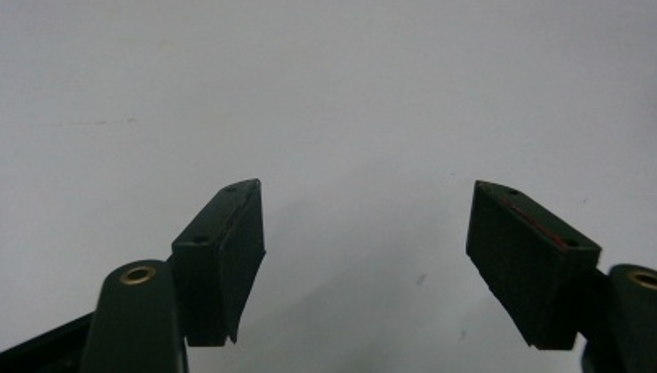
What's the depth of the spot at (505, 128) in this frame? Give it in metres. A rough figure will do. About 0.18 m
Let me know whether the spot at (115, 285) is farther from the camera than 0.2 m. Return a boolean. False
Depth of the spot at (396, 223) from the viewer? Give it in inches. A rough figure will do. About 6 in
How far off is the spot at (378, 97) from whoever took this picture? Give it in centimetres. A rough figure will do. About 19 cm
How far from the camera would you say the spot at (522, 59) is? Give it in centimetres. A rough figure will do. About 22 cm
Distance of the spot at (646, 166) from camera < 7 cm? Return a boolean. False
